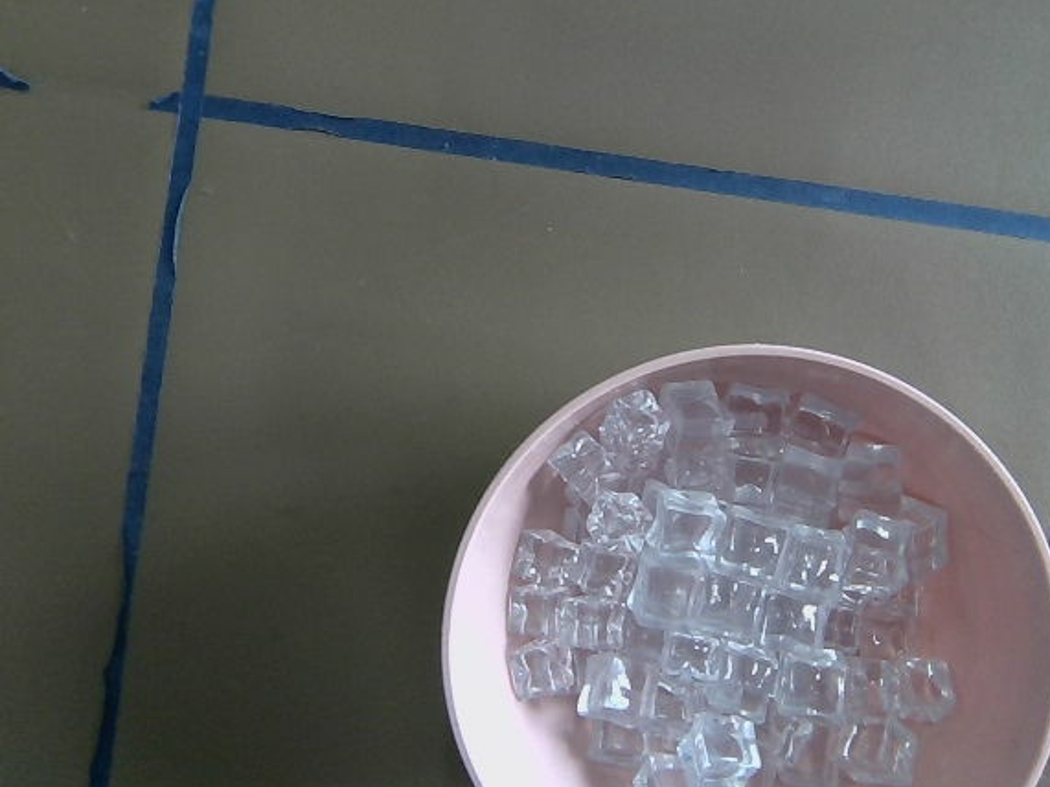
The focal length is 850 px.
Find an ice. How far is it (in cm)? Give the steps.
Location: (541, 662)
Edge pixels: (510, 673), (571, 664)
Span in the image = √((571 − 510)² + (673 − 664)²) = 62 px
True span ≈ 2.3 cm
Depth = focal length × true span ÷ span in the image = 850 × 2.3 ÷ 62 = 31.5 cm
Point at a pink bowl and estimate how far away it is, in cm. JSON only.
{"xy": [995, 618], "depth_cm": 30.2}
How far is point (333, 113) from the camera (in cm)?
37.1
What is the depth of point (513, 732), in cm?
31.4
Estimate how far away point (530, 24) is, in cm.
36.5
